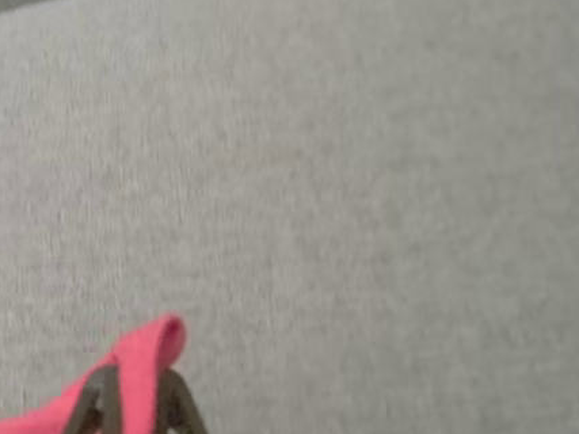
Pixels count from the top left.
Depth order question: does point [315, 360] come after point [209, 96] going away from the camera?
(A) Yes (B) No
-> (B) No
the depth at point [224, 304]?
(A) 48.5cm (B) 27.6cm (C) 15.7cm (D) 9.0cm
-> (C) 15.7cm
Quick check: how far is point [209, 96] from point [209, 88]?
-> 0.4cm
What distance is point [360, 49] from the camera at?
(A) 14.3cm (B) 45.3cm (C) 21.0cm (D) 30.8cm
-> (C) 21.0cm
